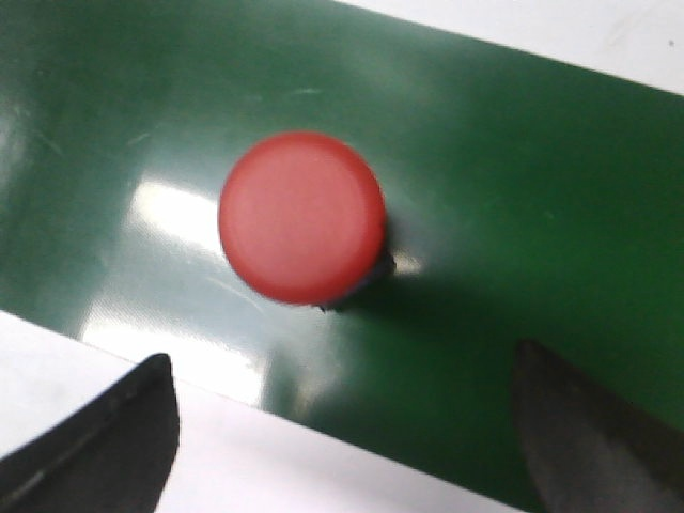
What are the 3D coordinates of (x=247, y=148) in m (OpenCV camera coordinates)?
(-0.034, -0.036, 0.196)

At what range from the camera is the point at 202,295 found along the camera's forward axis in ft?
0.63

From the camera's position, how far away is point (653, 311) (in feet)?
0.58

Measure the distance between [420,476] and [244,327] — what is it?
12.2cm

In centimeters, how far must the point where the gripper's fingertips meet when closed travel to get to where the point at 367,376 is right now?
7.1

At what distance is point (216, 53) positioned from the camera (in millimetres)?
201

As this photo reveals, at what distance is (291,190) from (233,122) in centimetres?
11.5

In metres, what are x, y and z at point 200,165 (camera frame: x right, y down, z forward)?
(-0.052, -0.030, 0.198)

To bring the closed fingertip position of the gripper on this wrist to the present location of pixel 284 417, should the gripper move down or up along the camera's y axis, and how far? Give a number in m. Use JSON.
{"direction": "down", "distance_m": 0.030}

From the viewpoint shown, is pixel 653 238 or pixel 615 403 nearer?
pixel 615 403

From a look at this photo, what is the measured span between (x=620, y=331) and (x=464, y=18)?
0.17 metres

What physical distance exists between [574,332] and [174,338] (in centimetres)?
14.1

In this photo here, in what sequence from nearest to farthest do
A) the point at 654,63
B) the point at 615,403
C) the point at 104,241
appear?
1. the point at 615,403
2. the point at 104,241
3. the point at 654,63

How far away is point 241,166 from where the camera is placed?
0.319ft

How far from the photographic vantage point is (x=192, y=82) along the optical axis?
20.1 centimetres

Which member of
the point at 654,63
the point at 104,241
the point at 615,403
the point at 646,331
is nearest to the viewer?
the point at 615,403

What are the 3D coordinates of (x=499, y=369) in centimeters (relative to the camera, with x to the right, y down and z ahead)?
(5.5, 4.3, 18.1)

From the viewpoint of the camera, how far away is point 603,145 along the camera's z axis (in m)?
0.18

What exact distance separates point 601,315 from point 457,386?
0.177 ft

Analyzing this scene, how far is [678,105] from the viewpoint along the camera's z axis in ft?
0.60

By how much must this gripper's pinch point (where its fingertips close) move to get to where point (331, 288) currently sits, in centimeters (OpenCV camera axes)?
(-0.4, -2.4, -2.4)

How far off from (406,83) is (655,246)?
10.3cm

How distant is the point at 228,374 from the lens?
19.0 cm

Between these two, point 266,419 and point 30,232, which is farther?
point 266,419

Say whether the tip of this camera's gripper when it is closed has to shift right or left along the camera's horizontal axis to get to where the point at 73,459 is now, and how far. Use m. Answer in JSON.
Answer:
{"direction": "left", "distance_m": 0.040}

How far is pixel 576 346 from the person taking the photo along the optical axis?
0.18 meters

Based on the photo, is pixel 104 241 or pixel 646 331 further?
pixel 104 241
